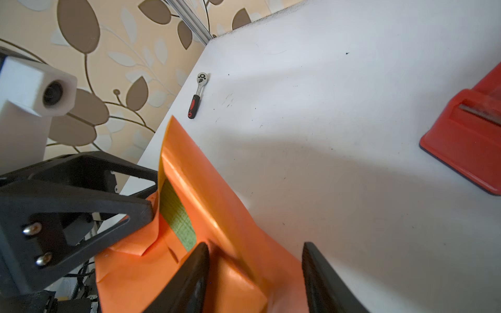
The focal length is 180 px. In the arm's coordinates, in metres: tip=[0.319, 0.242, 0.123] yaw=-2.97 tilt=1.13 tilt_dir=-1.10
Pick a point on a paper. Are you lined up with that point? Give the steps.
Paper: pixel (216, 214)
Going straight down, the gripper lands at: (254, 252)
Error right in the picture ≈ -0.008 m
Error up in the picture ≈ 0.015 m
Picture right, in the arm's axes = (cos(yaw), sin(yaw)) = (cos(-2.97), sin(-2.97)) = (-0.985, -0.171)
Picture up, in the arm's axes = (-sin(yaw), cos(yaw)) = (0.171, -0.985)
Move = error right · picture right + error up · picture up = -0.008 · (-0.985, -0.171) + 0.015 · (0.171, -0.985) = (0.010, -0.013) m
Target = tip + move = (0.319, 0.242) + (0.010, -0.013) = (0.329, 0.229) m
Length of the move = √(0.010² + (-0.013)²) = 0.016 m
Lined up (within 0.02 m)? 0.016 < 0.02, so yes
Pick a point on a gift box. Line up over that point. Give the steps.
Gift box: pixel (179, 216)
Going straight down, the gripper lands at: (254, 252)
Error right in the picture ≈ -0.054 m
Error up in the picture ≈ 0.023 m
Picture right, in the arm's axes = (cos(yaw), sin(yaw)) = (cos(-2.97), sin(-2.97)) = (-0.985, -0.171)
Picture up, in the arm's axes = (-sin(yaw), cos(yaw)) = (0.171, -0.985)
Move = error right · picture right + error up · picture up = -0.054 · (-0.985, -0.171) + 0.023 · (0.171, -0.985) = (0.057, -0.013) m
Target = tip + move = (0.319, 0.242) + (0.057, -0.013) = (0.376, 0.229) m
Length of the move = √(0.057² + (-0.013)²) = 0.058 m
Already lined up (within 0.02 m)? 0.058 ≥ 0.02, so no
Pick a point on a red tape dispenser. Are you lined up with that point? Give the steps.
Red tape dispenser: pixel (460, 151)
Going straight down, the gripper lands at: (254, 252)
Error right in the picture ≈ 0.129 m
Error up in the picture ≈ 0.062 m
Picture right, in the arm's axes = (cos(yaw), sin(yaw)) = (cos(-2.97), sin(-2.97)) = (-0.985, -0.171)
Picture up, in the arm's axes = (-sin(yaw), cos(yaw)) = (0.171, -0.985)
Move = error right · picture right + error up · picture up = 0.129 · (-0.985, -0.171) + 0.062 · (0.171, -0.985) = (-0.116, -0.083) m
Target = tip + move = (0.319, 0.242) + (-0.116, -0.083) = (0.203, 0.159) m
Length of the move = √((-0.116)² + (-0.083)²) = 0.143 m
Lined up (within 0.02 m)? 0.143 ≥ 0.02, so no
